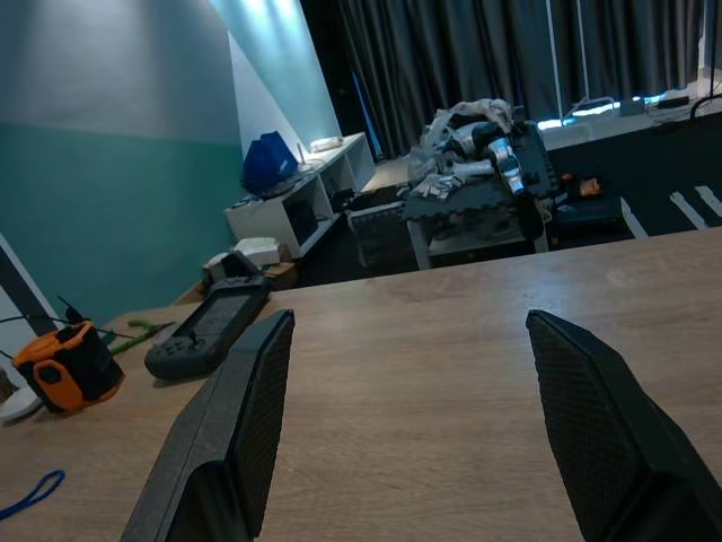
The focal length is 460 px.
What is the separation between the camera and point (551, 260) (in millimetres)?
520

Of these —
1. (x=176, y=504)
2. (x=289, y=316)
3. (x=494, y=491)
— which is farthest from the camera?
(x=494, y=491)

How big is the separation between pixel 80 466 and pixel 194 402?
1.618 feet

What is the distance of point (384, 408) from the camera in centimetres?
38.3

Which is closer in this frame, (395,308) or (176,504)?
(176,504)

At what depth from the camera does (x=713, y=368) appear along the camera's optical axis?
12.16 inches

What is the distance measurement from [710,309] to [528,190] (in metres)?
1.076

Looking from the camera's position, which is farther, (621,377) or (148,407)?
(148,407)

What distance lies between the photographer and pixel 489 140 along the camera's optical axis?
5.316 ft

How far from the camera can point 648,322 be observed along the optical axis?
1.231 feet

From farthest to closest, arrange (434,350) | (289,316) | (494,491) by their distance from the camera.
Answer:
(434,350)
(494,491)
(289,316)

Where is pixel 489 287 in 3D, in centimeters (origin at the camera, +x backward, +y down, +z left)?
(-51.3, 2.6, -14.4)

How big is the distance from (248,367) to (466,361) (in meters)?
0.352

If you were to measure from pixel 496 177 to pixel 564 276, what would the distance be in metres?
1.109

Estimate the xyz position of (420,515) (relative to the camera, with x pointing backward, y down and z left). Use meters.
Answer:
(-0.274, 0.151, -0.036)

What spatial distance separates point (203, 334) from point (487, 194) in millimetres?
1138

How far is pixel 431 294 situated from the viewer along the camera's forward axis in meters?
0.545

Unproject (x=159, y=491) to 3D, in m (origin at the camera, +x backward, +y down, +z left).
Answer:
(-0.062, 0.031, 0.027)

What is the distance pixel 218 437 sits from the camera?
0.068m

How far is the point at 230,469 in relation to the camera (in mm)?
67

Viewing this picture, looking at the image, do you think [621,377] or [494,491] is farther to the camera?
[494,491]

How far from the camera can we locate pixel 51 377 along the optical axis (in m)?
0.525

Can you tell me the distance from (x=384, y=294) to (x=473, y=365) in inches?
8.21
